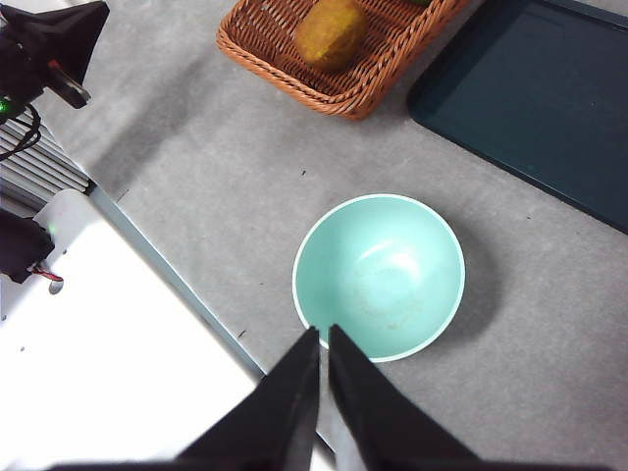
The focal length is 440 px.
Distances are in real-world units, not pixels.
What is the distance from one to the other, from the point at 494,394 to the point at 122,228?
0.387m

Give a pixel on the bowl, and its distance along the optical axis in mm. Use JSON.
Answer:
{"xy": [380, 278], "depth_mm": 351}

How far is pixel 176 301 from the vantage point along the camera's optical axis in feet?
1.346

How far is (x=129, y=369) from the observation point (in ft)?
1.303

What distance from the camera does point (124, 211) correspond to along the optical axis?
0.474 metres

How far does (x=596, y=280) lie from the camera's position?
30.6 cm

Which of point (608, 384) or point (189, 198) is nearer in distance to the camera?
point (608, 384)

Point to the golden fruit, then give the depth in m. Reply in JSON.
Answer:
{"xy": [333, 32], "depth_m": 0.398}

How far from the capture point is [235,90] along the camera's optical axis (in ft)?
1.596

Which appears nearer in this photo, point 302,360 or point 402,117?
point 302,360

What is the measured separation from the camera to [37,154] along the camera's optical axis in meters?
1.458

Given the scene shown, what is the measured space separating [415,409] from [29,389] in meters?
0.469

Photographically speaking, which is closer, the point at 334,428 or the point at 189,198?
the point at 334,428

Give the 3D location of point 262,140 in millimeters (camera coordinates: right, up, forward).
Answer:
(-60, 95, 448)

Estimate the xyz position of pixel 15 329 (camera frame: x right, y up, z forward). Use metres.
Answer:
(-0.316, -0.098, 0.457)

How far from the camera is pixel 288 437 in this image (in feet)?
0.244

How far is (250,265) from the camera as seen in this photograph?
0.399m

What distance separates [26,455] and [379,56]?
495 mm

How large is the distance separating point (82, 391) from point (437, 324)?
32.5 cm
